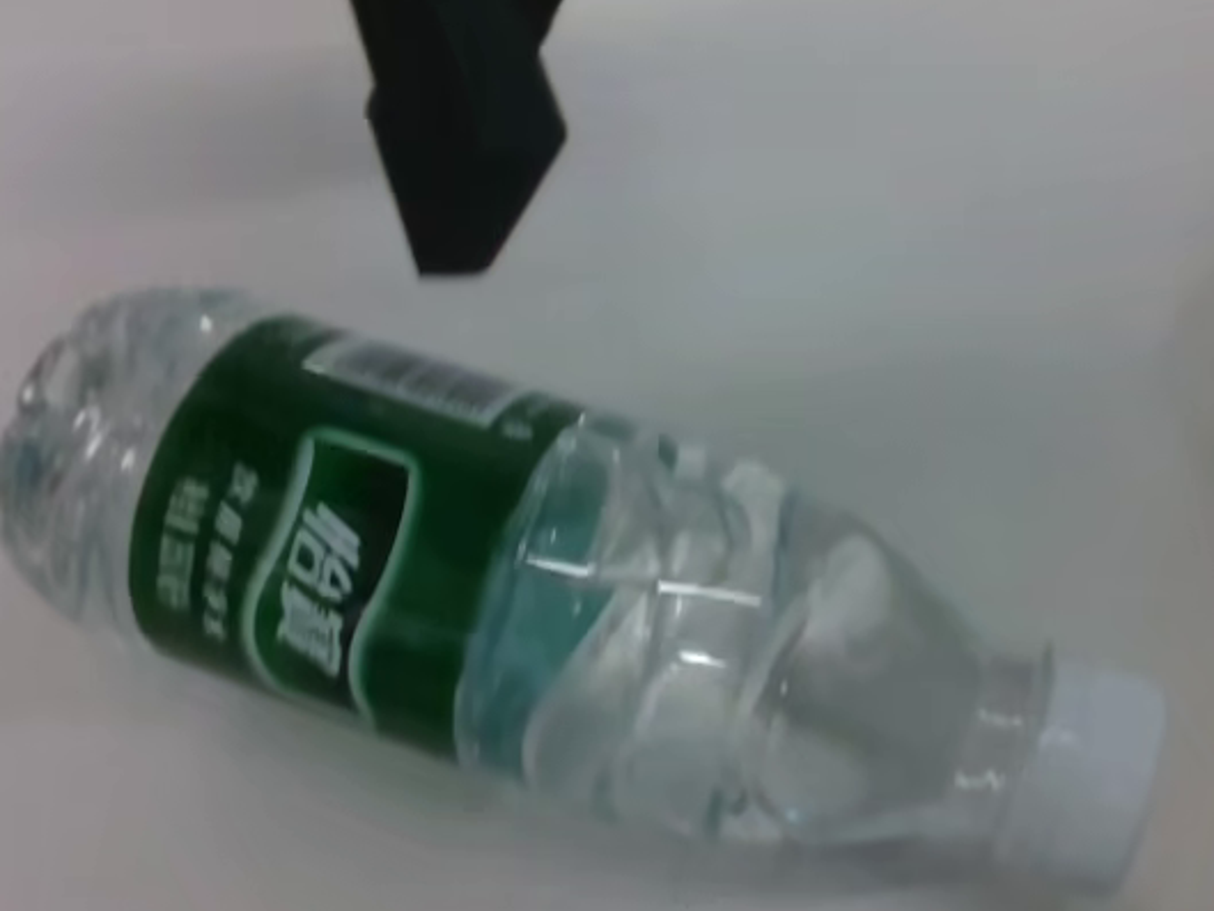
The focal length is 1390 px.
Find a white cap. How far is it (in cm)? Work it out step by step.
Location: (1084, 792)
Edges: (1053, 882), (1123, 673)
Apparent span = sqrt((1123 - 1053)^2 + (882 - 673)^2) = 220 px
Physical span ≈ 3.2 cm
Depth = focal length * physical span / apparent span = 1390 * 3.2 / 220 = 20.2 cm
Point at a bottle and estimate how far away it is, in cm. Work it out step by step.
Location: (574, 604)
Edges: (14, 418), (1148, 796)
Apparent span = sqrt((1148 - 14)^2 + (796 - 418)^2) = 1195 px
Physical span ≈ 18.0 cm
Depth = focal length * physical span / apparent span = 1390 * 18.0 / 1195 = 20.9 cm
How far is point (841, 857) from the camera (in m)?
0.227
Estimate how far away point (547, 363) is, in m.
0.289
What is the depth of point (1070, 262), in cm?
31.4
